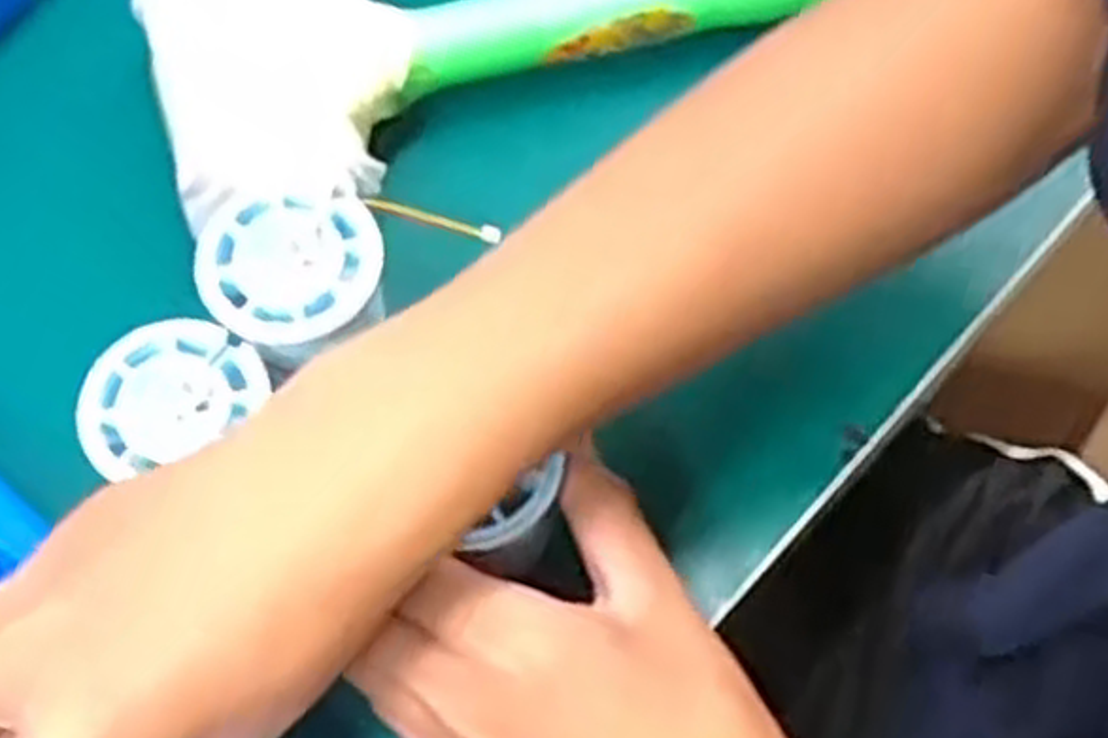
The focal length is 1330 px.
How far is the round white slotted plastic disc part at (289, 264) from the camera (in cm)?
40.5
